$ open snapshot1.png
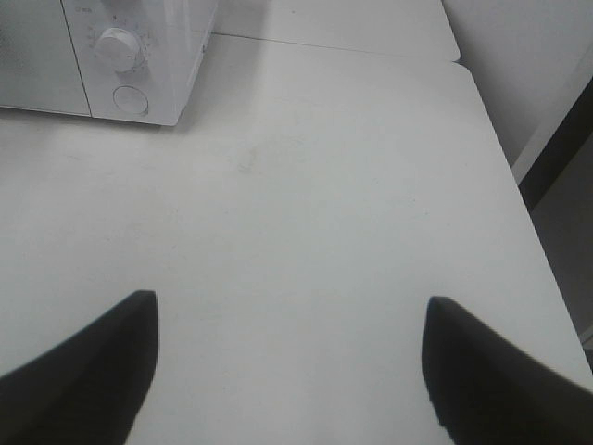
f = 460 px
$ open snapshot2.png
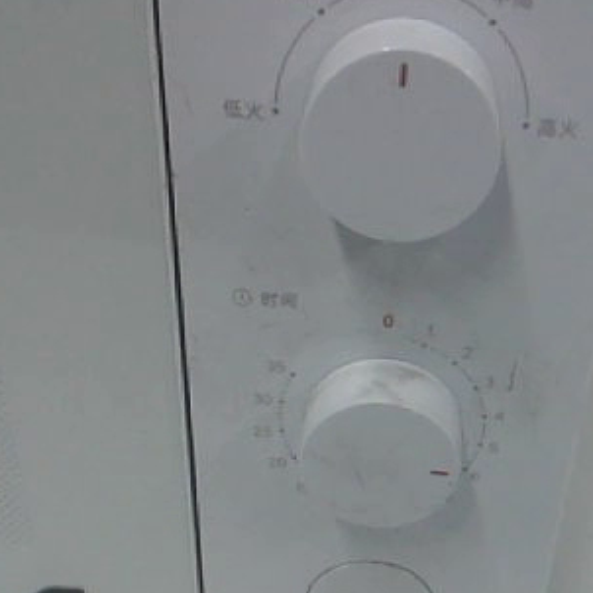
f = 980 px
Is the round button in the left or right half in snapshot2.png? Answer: right
